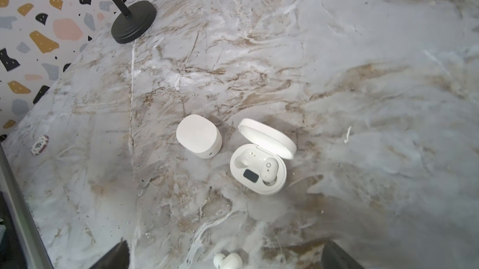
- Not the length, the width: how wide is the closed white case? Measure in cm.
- Roughly 4.0 cm.
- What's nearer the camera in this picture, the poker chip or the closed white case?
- The closed white case is the nearer one.
